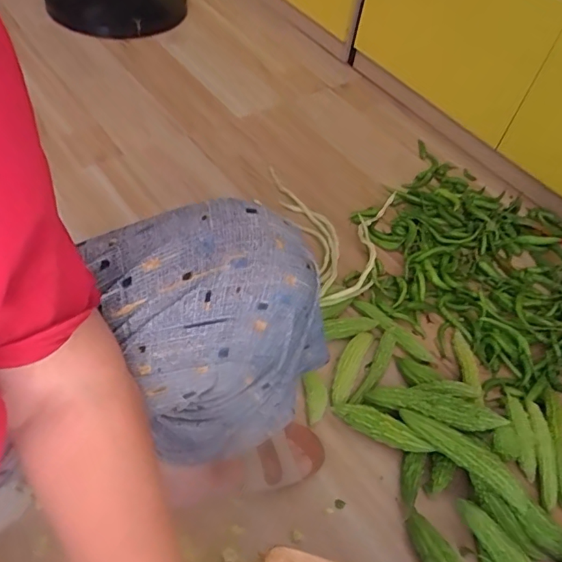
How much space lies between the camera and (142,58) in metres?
1.298

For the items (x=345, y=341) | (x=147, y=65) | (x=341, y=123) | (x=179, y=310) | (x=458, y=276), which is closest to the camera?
(x=179, y=310)

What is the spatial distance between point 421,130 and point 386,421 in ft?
2.496

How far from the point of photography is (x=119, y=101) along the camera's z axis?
1.216 m

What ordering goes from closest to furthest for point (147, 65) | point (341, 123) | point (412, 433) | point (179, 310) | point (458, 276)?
point (179, 310)
point (412, 433)
point (458, 276)
point (341, 123)
point (147, 65)

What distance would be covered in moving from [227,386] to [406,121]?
100.7 cm

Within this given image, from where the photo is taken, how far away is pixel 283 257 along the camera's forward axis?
1.176ft

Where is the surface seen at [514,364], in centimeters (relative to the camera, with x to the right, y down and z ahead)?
(38.6, 13.8, 82.3)

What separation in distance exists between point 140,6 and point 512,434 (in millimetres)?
1551

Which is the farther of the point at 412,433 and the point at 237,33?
the point at 237,33

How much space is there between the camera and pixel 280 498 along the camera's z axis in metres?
0.688

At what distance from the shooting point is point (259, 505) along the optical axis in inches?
26.53

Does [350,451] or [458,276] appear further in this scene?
[458,276]

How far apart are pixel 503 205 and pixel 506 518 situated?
0.654 metres

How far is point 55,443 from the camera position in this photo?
31.1 centimetres

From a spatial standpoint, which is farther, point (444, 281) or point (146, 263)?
point (444, 281)

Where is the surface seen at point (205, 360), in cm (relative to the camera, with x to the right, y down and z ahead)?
(-5.4, 5.7, 35.7)

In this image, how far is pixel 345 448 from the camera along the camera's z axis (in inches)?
29.25

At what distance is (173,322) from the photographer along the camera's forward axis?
34.8 cm

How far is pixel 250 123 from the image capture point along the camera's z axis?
3.892 ft

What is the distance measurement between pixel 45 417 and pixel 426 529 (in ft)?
1.724

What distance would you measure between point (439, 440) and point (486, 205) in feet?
1.855

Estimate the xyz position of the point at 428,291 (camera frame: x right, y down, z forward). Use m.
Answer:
(0.270, 0.018, 0.910)
